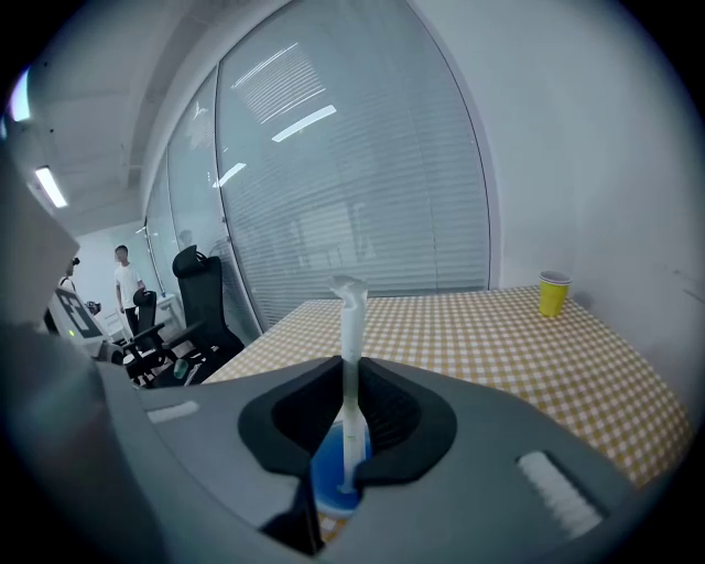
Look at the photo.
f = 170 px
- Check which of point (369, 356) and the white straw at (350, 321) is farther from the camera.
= point (369, 356)
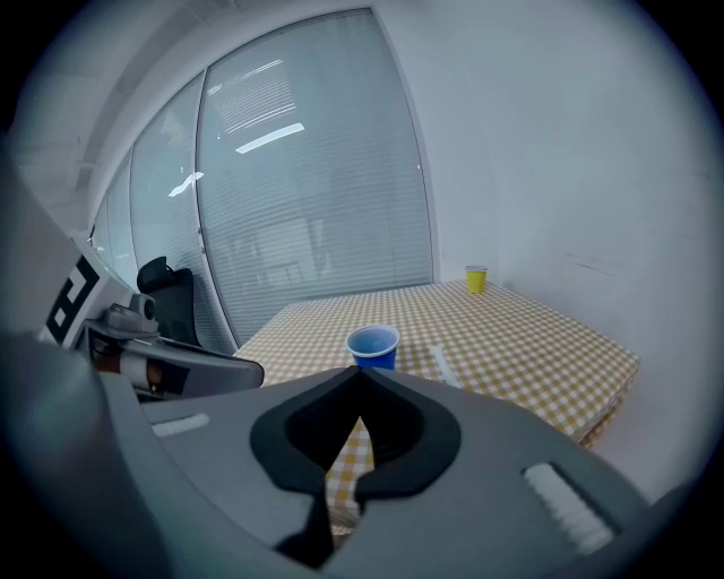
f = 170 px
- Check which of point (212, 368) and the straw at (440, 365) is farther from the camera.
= straw at (440, 365)
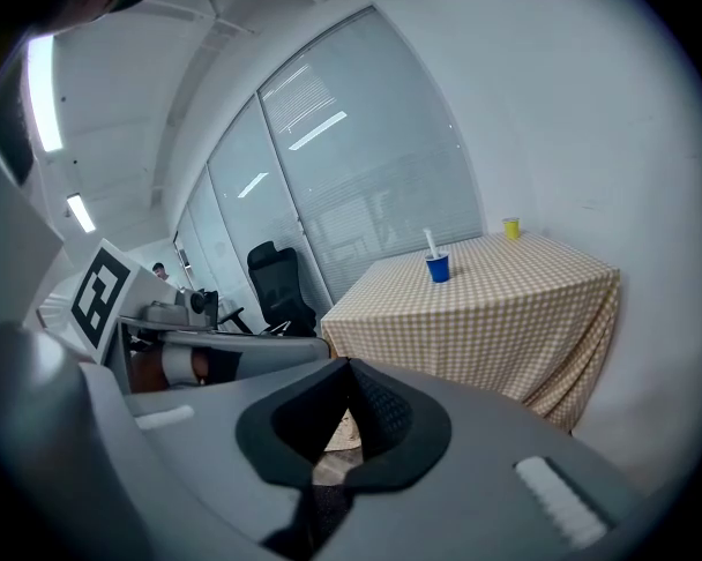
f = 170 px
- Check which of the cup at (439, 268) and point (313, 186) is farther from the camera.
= point (313, 186)
